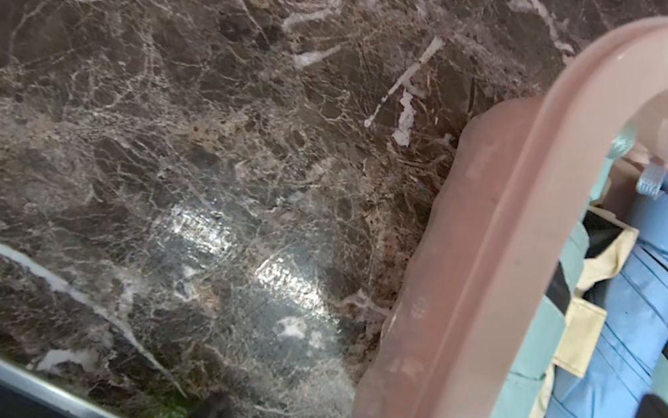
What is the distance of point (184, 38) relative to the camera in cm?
21.6

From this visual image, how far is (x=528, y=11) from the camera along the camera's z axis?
0.673ft

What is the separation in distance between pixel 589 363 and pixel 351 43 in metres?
0.176

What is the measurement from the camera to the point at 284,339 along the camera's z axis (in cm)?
25.2

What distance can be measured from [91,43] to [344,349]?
18.0 cm

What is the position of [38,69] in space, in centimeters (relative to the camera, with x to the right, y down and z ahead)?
(-12.4, -5.8, 22.2)

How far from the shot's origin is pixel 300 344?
252mm

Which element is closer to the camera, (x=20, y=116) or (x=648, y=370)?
(x=648, y=370)

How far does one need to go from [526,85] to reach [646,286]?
0.106 m

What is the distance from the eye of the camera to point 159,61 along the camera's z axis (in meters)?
0.219

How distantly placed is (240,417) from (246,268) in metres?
0.077

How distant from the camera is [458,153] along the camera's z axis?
22.0cm

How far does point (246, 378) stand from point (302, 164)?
11.0 cm

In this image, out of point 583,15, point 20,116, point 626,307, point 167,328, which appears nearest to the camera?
point 626,307

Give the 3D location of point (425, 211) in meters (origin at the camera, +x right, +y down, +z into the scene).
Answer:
(0.049, 0.001, 0.233)

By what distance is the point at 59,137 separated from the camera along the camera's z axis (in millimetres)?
229

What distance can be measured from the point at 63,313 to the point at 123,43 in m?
0.123

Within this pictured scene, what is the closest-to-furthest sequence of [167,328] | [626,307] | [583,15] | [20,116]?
[626,307] → [583,15] → [20,116] → [167,328]

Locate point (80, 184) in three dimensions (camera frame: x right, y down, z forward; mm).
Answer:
(-111, -12, 234)

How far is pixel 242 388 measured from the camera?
10.19 inches

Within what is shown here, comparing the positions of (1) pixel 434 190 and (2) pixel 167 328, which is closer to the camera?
(1) pixel 434 190

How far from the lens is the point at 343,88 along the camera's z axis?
21.9 cm

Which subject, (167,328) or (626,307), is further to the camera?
(167,328)
